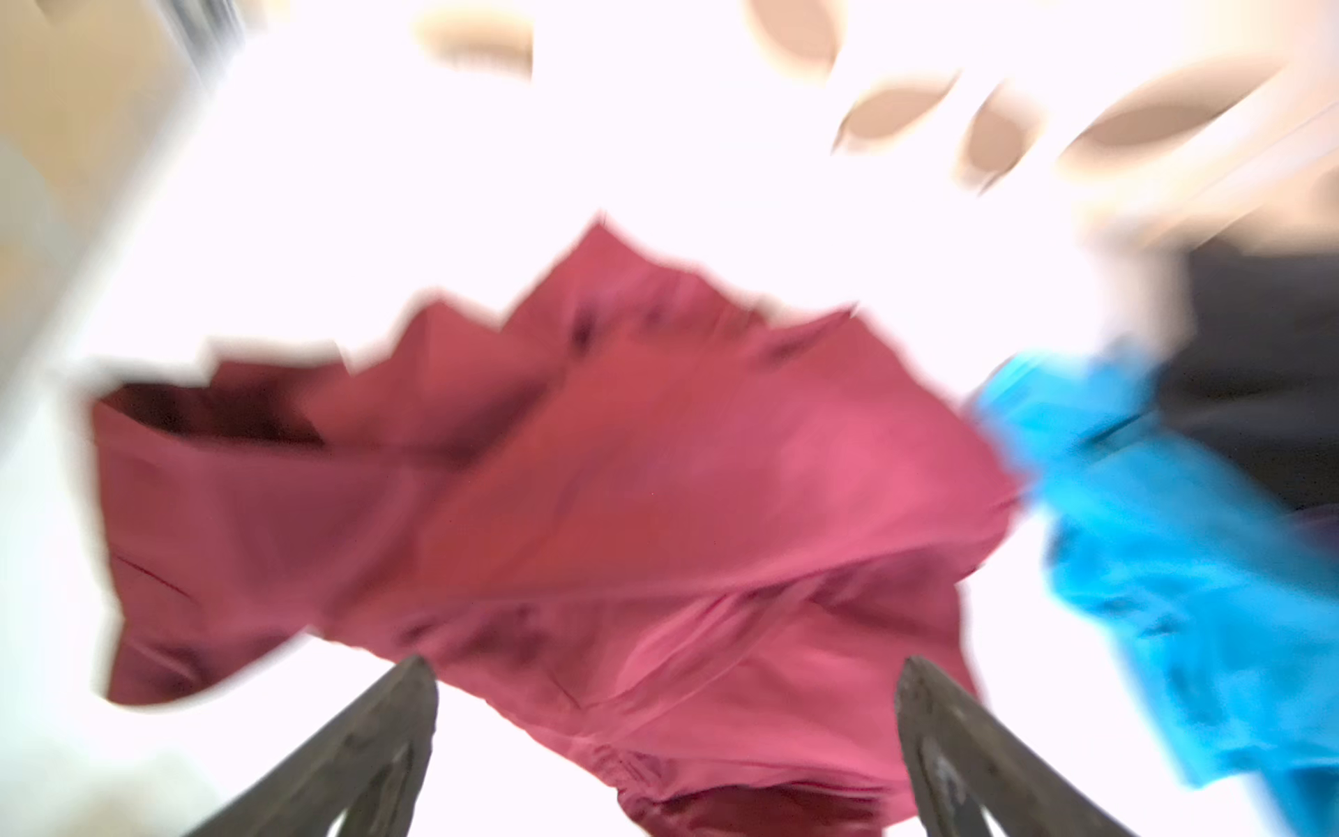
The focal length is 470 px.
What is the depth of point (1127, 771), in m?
0.29
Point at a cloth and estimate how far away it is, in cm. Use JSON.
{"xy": [1183, 559], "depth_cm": 31.9}
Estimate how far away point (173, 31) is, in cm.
34.5
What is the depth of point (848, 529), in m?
0.21
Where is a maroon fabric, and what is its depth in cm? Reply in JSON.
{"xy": [662, 510], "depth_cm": 20.3}
